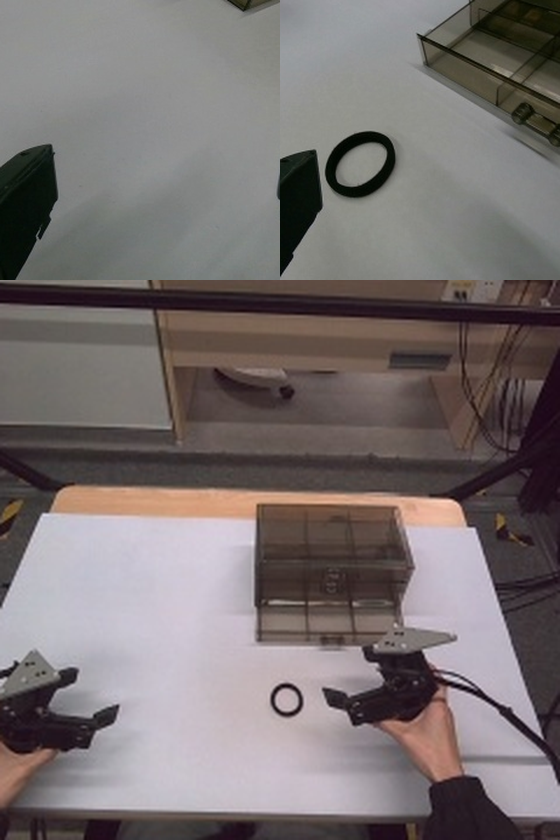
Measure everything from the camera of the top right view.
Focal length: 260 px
Going by depth from the camera, is the point at (x=541, y=84) the nearer one relative to the small handle at (x=539, y=124)? Reply YES or NO.
=> NO.
Which is more close to camera, the point at (x=405, y=143) or the point at (x=543, y=158)? Use a full sentence.
=> Of the two, the point at (x=405, y=143) and the point at (x=543, y=158), the one nearest the camera is the point at (x=543, y=158).
What distance separates the point at (x=426, y=196) from the camera? Use a full sentence.
=> The camera sees the point at (x=426, y=196) at a depth of 0.155 metres.
How far back from the lens is the point at (x=459, y=45)? Use a full sentence.
=> From the lens, the point at (x=459, y=45) is about 0.235 metres away.
What depth does the camera see the point at (x=507, y=210) at? Use a full sentence.
=> The depth of the point at (x=507, y=210) is 0.143 metres.
Need depth of the point at (x=372, y=141) from the camera. Use a full sentence.
=> The photo places the point at (x=372, y=141) at a depth of 0.187 metres.
